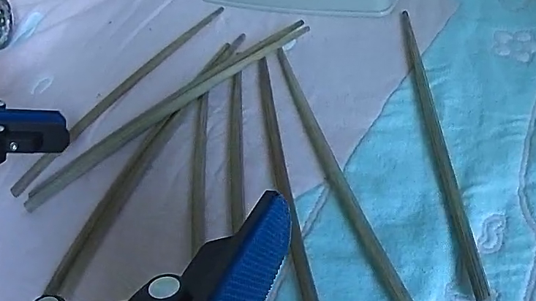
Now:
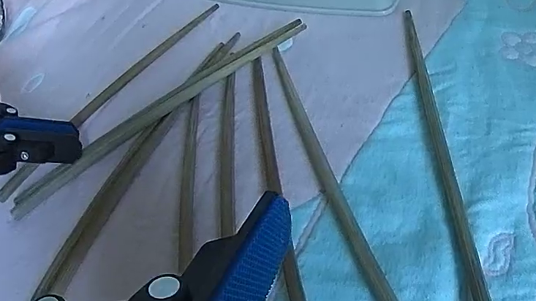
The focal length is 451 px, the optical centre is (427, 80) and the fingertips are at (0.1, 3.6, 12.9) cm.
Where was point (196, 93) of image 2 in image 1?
[204, 91]
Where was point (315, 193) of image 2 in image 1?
[320, 181]
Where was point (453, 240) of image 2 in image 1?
[449, 221]
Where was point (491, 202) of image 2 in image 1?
[484, 186]
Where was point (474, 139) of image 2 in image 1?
[468, 129]
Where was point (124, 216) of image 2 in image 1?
[138, 207]
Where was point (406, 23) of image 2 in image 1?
[404, 23]
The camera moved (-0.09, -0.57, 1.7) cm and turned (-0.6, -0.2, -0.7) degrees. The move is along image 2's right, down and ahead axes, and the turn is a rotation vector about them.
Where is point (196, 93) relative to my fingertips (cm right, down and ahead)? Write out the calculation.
Same point in image 1: (204, 91)
Lens distortion: too large to triangulate
Depth by eye ≈ 25.0 cm
Right of the camera ≈ -14.1 cm
Down from the camera ≈ 0.8 cm
From the fingertips = (right, down, depth) - fingertips = (-14.1, 0.8, 25.0) - (0.1, 3.6, 12.9) = (-14.2, -2.8, 12.1) cm
Is that point where the fingertips would close? no
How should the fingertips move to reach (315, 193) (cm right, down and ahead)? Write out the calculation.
Same point in image 1: (320, 181)
Lens distortion: too large to triangulate
Depth by eye ≈ 21.1 cm
Right of the camera ≈ -5.5 cm
Down from the camera ≈ 5.5 cm
From the fingertips = (right, down, depth) - fingertips = (-5.5, 5.5, 21.1) - (0.1, 3.6, 12.9) = (-5.6, 1.9, 8.2) cm
Is that point where the fingertips would close? no
